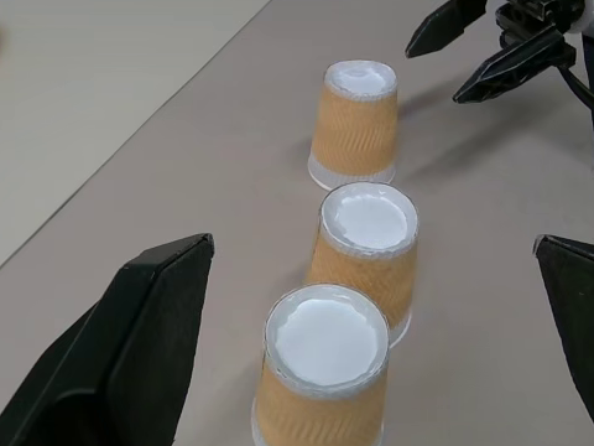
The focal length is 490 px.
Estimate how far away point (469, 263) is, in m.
0.34
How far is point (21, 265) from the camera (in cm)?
31.5
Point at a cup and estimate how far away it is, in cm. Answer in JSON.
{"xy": [319, 399], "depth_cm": 19.3}
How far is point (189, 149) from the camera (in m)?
0.41
